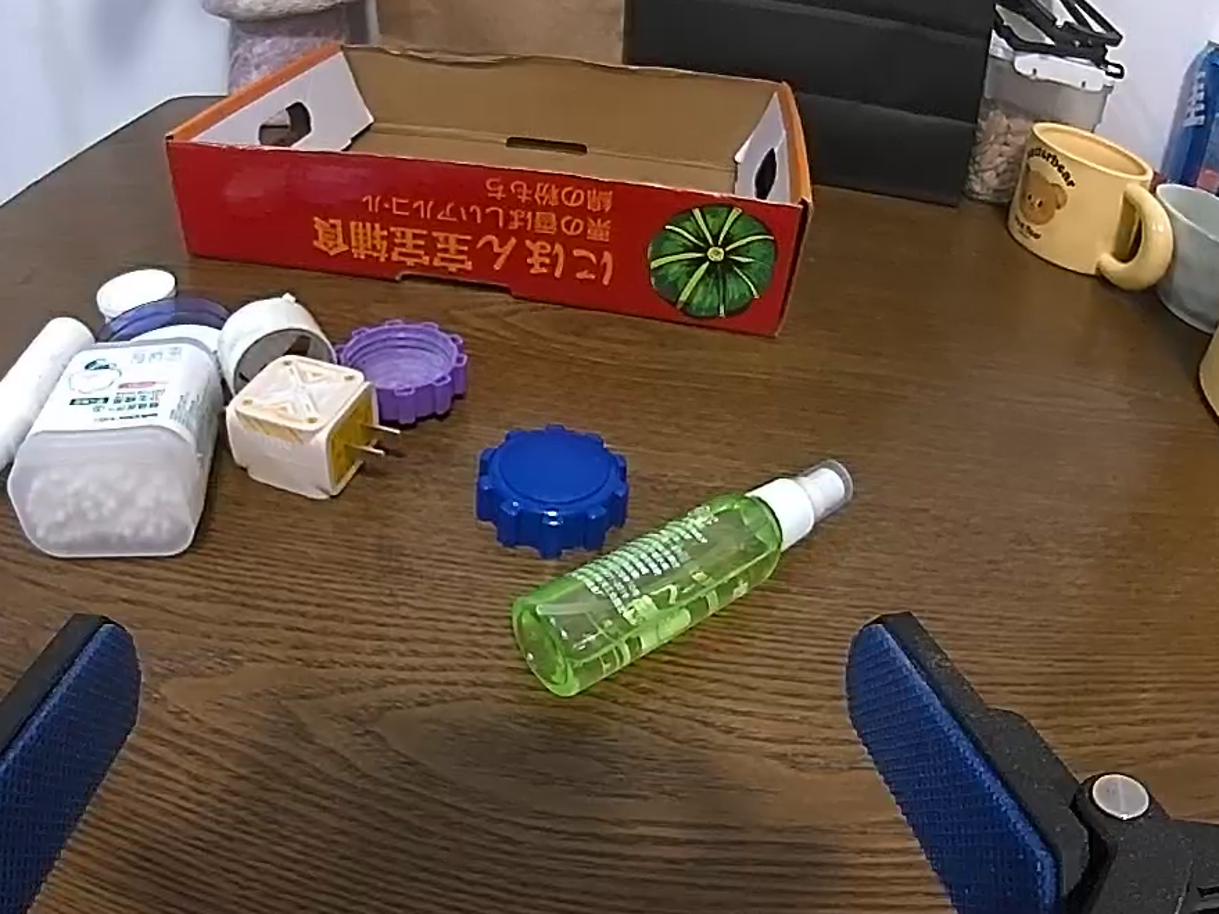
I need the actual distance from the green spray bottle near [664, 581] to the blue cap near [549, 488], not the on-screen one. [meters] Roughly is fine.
roughly 0.06 m
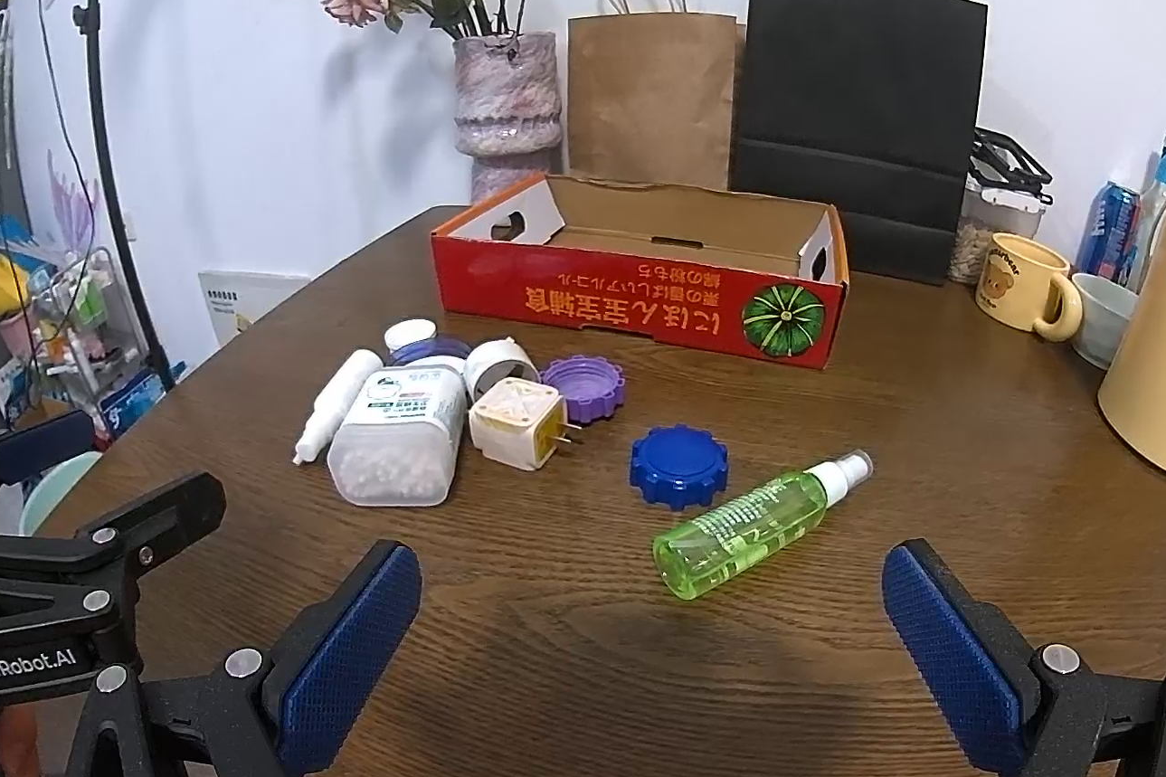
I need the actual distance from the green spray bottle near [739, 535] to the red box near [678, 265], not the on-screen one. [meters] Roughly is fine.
roughly 0.21 m
